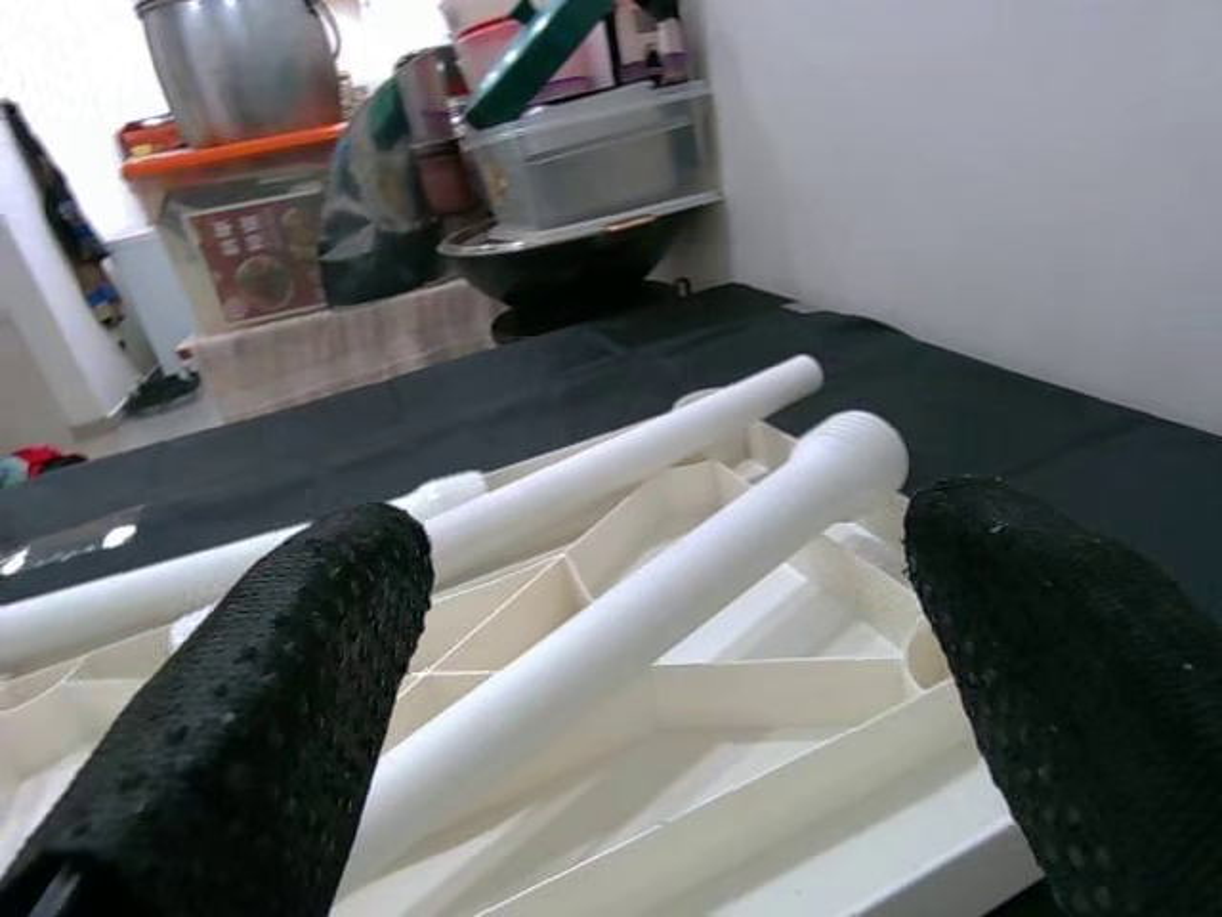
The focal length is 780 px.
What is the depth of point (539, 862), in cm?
25.3
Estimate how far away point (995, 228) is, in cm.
54.7
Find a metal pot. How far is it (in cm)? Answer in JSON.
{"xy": [243, 65], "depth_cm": 107.0}
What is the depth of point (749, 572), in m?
0.313
